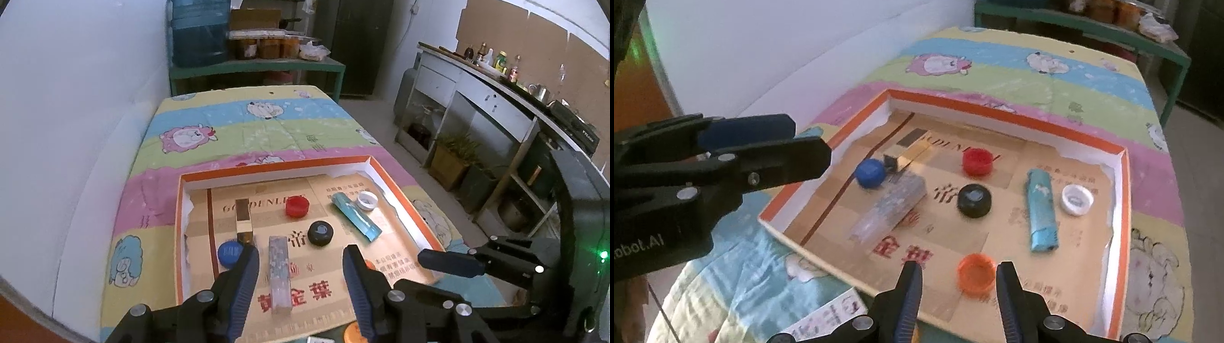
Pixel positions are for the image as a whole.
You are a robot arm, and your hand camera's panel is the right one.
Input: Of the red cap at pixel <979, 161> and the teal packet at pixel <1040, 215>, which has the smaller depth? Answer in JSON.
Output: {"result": "teal packet"}
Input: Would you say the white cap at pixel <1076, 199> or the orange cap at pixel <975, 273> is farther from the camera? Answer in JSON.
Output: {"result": "white cap"}
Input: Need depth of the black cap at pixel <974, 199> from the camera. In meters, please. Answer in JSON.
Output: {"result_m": 0.238}
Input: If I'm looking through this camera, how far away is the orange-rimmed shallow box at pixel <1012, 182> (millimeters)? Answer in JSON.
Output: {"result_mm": 268}
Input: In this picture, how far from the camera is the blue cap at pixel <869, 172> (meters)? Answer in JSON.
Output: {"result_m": 0.257}
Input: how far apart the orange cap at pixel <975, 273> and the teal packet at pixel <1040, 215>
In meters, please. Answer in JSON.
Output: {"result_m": 0.073}
